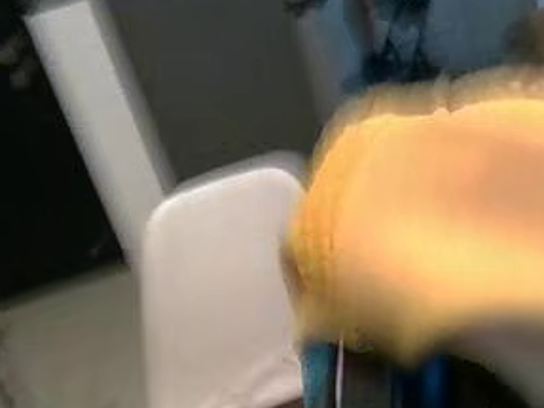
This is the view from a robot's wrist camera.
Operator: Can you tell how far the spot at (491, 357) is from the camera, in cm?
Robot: 7.6 cm
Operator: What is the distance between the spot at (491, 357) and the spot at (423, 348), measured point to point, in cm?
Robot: 0.7 cm
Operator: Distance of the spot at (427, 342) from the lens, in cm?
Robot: 7.8 cm
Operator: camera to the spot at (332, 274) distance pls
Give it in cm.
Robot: 8.6 cm
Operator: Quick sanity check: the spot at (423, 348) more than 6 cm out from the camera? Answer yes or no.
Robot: yes
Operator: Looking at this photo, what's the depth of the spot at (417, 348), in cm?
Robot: 7.9 cm
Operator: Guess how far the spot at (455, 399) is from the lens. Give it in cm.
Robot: 8.0 cm
